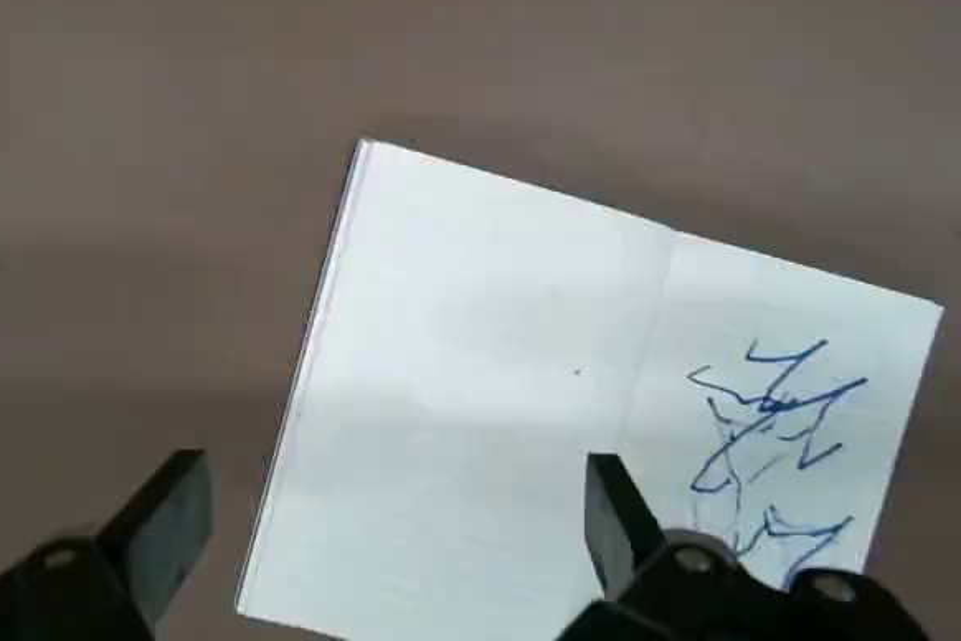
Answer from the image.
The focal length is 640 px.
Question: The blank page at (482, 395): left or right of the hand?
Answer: right

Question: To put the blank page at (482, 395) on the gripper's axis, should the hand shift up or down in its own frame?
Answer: down

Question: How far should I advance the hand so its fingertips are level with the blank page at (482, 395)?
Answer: 11.7 cm

